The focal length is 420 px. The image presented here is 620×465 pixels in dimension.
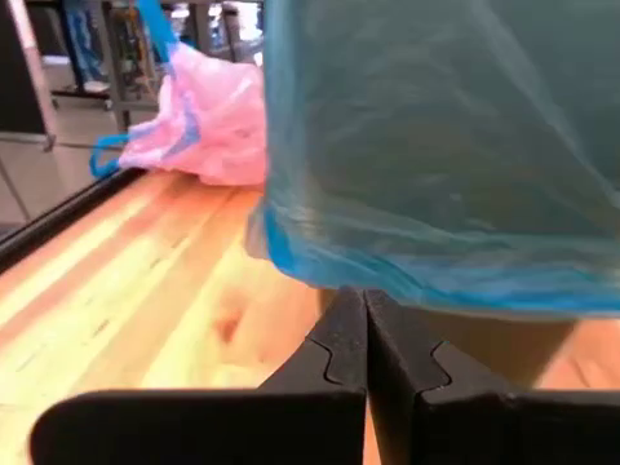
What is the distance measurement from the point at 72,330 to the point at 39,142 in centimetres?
325.3

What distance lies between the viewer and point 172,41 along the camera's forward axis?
463mm

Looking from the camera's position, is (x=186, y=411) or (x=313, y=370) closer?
(x=186, y=411)

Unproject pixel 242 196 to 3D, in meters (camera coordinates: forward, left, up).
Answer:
(0.534, 0.085, 0.045)

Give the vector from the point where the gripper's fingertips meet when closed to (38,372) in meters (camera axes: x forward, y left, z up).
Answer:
(0.179, 0.199, -0.075)

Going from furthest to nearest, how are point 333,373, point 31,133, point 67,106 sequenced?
point 67,106
point 31,133
point 333,373

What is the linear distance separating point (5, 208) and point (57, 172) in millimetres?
467

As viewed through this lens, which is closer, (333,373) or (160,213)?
(333,373)

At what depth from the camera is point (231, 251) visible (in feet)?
1.393

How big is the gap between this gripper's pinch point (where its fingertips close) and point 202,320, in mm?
252

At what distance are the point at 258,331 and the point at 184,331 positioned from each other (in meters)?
0.057

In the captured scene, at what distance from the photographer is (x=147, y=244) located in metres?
0.432

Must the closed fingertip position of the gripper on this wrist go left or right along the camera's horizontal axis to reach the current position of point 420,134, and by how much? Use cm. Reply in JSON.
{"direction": "right", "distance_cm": 3.8}

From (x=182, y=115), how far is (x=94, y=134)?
304.8cm

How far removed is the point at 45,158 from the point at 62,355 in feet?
9.574

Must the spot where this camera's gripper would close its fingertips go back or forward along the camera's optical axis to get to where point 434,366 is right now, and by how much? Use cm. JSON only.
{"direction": "back", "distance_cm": 4.5}

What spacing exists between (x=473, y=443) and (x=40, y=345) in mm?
346

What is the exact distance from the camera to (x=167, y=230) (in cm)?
45.9

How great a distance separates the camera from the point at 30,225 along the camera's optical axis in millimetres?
437

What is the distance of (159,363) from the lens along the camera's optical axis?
29.6cm

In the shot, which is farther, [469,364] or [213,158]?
[213,158]

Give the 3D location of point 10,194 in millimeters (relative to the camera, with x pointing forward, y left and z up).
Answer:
(2294, 1600, 204)

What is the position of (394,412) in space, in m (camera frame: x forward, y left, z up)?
(0.072, -0.015, -0.031)

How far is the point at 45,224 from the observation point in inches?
17.52

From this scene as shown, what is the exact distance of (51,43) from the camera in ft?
10.799

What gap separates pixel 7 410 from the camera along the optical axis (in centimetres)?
26.2

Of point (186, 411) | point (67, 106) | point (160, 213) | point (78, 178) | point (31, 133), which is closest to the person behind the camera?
point (186, 411)
